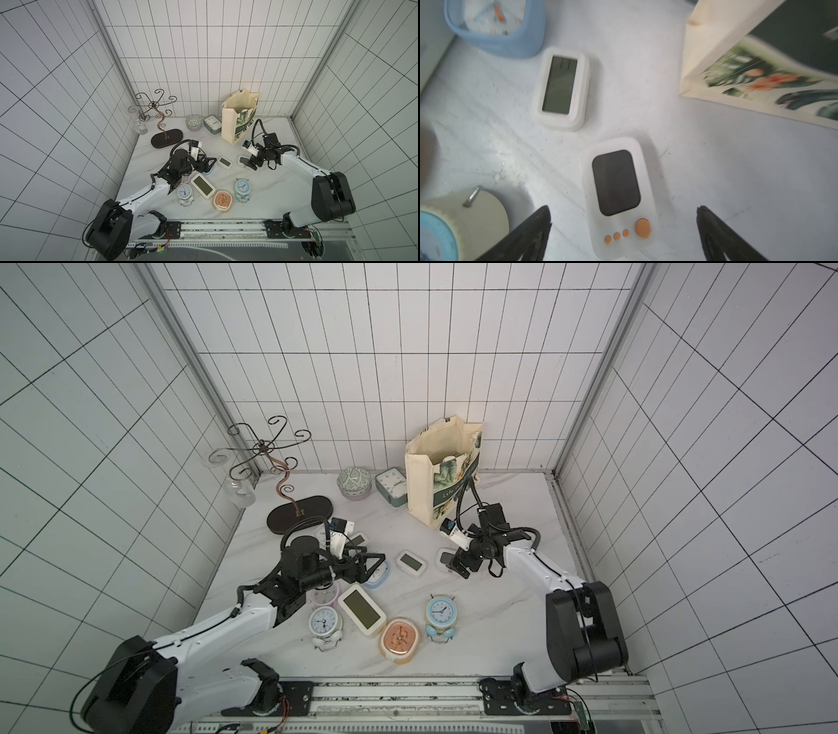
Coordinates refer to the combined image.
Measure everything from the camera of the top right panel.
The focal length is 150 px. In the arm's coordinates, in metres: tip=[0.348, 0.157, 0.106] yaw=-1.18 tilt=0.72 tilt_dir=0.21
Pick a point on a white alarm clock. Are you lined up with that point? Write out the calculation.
White alarm clock: pixel (619, 192)
Going straight down, the gripper lands at: (616, 199)
Error right in the image ≈ 0.003 m
Error up in the image ≈ 0.005 m
Image right, in the arm's axes = (cos(yaw), sin(yaw)) = (cos(-1.18), sin(-1.18)) = (0.381, -0.925)
Image up, in the arm's axes = (-sin(yaw), cos(yaw)) = (0.925, 0.381)
Move = error right × image right + error up × image up = 0.003 × (0.381, -0.925) + 0.005 × (0.925, 0.381) = (0.006, -0.001) m
New position = tip + move = (0.348, 0.157) + (0.006, -0.001) = (0.354, 0.156) m
Distance to move = √(0.006² + (-0.001)²) = 0.006 m
Lined up (within 0.02 m)? 0.006 < 0.02, so yes
